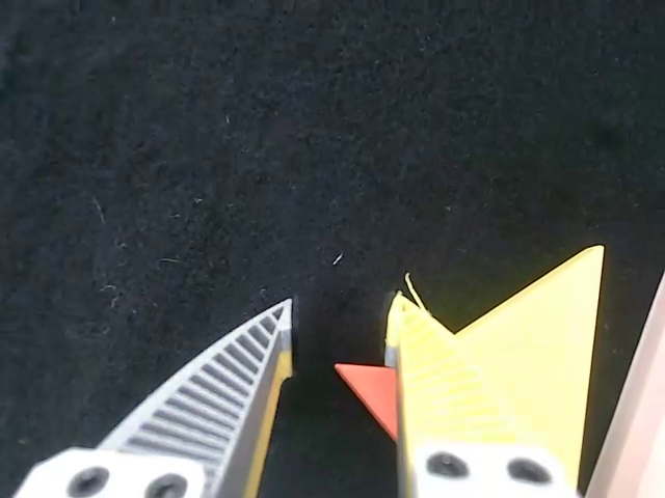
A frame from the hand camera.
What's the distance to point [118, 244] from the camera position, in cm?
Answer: roughly 13.9 cm
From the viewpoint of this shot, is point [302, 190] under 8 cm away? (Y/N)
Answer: N
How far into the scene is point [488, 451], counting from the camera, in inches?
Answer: roughly 2.8 in
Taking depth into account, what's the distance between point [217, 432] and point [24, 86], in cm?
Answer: roughly 12.0 cm
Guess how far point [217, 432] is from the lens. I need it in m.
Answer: roughly 0.085 m
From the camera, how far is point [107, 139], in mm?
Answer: roughly 142 mm
